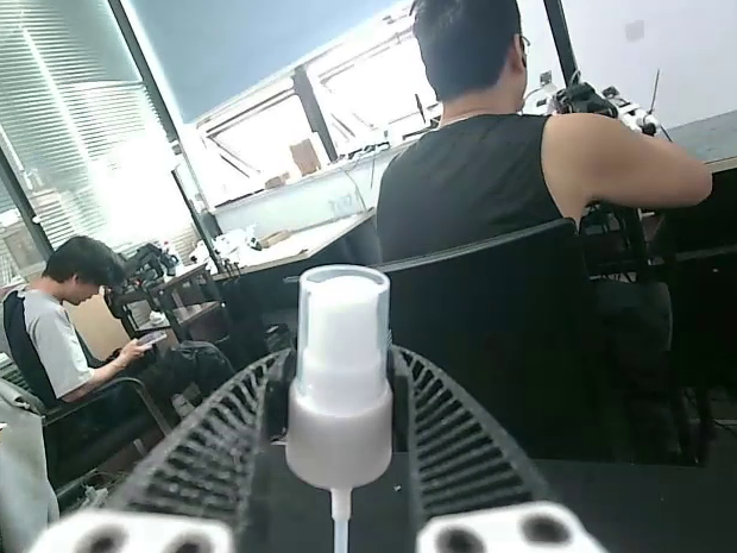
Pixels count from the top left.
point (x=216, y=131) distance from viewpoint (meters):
2.80
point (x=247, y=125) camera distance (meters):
2.69
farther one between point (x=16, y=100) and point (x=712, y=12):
point (x=16, y=100)
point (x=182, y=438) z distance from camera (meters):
0.09
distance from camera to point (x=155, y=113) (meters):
2.92
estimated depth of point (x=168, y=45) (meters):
2.70
